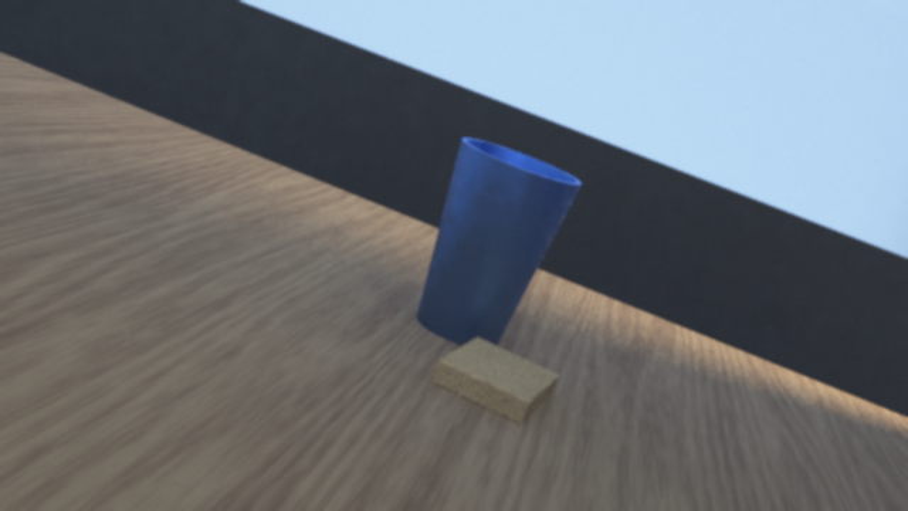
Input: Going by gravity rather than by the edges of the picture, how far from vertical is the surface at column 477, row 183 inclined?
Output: Approximately 6 degrees
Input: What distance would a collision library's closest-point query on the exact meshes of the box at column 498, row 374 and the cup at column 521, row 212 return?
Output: Approximately 0.6 in
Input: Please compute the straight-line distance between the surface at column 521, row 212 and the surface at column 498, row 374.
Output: Approximately 3.9 in
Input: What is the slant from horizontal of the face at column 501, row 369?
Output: Approximately 0 degrees
